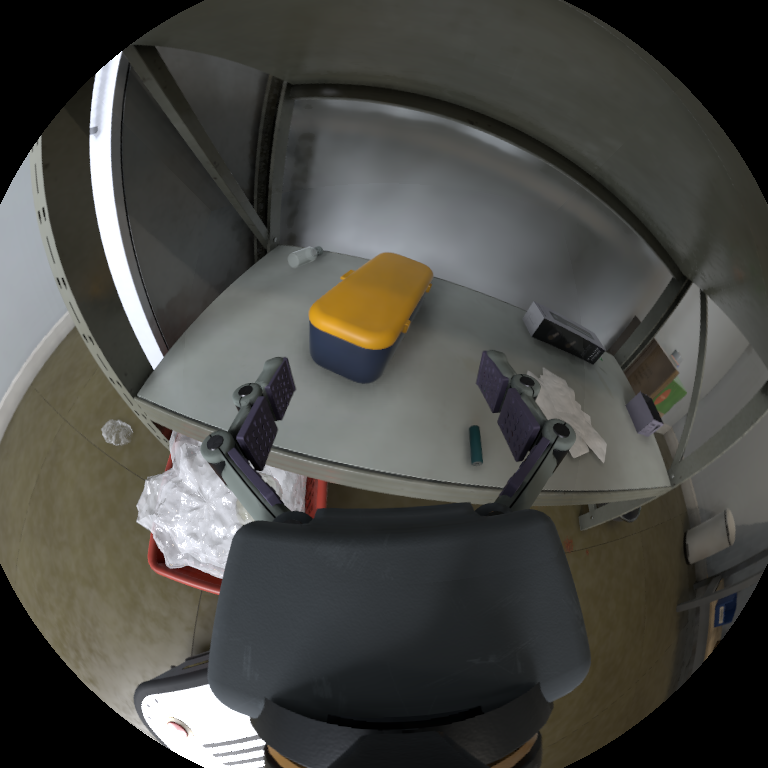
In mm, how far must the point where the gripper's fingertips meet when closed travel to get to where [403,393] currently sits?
183

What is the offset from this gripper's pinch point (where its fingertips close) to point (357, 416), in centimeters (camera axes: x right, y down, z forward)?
(-3.1, 4.5, 14.4)

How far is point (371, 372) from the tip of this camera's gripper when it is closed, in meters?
0.158

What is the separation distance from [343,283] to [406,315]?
0.309 feet

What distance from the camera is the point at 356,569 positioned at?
0.039 m

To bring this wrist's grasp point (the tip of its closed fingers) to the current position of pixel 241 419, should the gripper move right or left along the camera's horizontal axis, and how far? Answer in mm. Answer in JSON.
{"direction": "left", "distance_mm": 60}

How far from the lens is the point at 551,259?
0.578 metres

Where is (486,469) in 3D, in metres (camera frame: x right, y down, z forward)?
(0.121, 0.101, 0.274)

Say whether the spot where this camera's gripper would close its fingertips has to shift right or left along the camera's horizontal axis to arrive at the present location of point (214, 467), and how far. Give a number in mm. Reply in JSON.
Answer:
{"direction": "left", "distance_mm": 65}

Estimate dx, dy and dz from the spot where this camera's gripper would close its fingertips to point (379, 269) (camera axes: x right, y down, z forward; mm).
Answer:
(-8, -166, 223)

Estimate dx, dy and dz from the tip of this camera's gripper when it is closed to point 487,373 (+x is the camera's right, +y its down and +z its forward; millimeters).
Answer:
(54, 3, -12)

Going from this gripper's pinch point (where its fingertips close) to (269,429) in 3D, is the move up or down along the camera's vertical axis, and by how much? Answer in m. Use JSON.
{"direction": "down", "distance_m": 0.029}

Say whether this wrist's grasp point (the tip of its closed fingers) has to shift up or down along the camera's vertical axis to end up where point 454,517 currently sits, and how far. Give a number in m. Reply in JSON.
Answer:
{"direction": "down", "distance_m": 0.039}

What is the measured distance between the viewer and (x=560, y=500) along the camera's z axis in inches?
11.29

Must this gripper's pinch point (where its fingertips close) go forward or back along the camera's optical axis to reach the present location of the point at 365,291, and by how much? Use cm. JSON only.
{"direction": "forward", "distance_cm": 17.1}

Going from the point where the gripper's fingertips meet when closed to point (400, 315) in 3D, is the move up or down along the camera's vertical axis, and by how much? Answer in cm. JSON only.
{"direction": "up", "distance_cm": 7.2}

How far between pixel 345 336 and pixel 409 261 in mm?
239

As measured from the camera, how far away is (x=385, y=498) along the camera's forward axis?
58.4 centimetres

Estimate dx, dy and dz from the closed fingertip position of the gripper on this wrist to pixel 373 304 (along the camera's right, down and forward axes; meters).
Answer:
(-0.014, -0.086, 0.155)

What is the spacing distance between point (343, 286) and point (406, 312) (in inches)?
3.46
